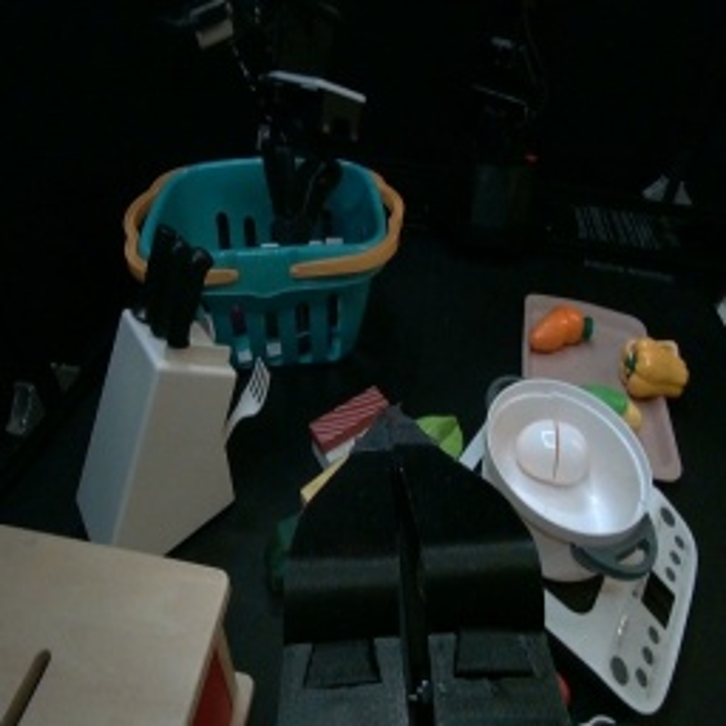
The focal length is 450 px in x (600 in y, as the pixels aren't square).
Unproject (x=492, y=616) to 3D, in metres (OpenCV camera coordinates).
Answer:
(0.019, 0.028, 0.065)

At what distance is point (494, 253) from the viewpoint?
2.265 ft

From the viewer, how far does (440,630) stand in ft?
0.212

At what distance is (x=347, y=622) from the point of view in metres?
0.065

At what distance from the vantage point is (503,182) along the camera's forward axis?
2.218 feet

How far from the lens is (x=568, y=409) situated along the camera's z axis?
0.384m

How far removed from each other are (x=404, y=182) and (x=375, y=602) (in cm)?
79.4

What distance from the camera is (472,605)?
0.213 feet

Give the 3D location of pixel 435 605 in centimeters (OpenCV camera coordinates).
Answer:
(1.0, 2.6, 6.5)

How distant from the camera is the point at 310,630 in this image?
65 millimetres

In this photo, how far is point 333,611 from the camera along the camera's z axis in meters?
0.065
